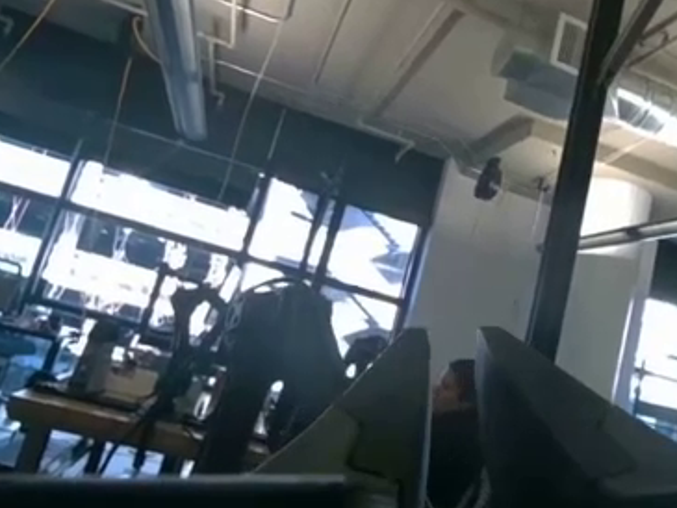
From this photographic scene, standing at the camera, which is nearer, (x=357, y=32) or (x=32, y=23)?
(x=357, y=32)

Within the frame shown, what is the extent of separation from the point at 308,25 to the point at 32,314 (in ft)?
8.836

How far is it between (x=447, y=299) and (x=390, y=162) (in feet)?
4.117

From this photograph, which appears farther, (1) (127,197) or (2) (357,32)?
(1) (127,197)

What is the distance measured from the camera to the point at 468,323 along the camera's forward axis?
4.677 meters

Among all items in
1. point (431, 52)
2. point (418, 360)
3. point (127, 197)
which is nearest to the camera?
point (418, 360)

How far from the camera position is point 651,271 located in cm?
500.1

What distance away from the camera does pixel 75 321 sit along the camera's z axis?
438.3 centimetres

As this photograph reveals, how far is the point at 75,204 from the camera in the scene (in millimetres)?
4550

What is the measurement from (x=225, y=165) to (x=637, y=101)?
119.61 inches

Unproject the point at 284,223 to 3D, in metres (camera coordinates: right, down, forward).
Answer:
(-0.409, -0.244, 4.821)

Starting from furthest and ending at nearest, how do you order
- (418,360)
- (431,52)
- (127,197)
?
(127,197), (431,52), (418,360)

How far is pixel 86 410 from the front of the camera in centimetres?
187.4

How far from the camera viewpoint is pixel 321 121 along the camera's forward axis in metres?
5.005

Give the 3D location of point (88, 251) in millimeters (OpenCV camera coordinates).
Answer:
(-1773, -24, 4511)

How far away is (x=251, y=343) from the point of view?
1.894 ft

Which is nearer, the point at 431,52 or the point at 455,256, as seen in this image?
the point at 431,52

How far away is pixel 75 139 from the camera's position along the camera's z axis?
4618 millimetres

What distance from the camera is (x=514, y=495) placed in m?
0.079

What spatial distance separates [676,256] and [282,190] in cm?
349.8

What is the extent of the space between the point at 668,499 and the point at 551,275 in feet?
2.470

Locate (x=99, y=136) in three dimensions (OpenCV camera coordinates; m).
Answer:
(-1.759, -0.879, 4.649)

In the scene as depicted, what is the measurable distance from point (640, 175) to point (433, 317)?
1.857 meters
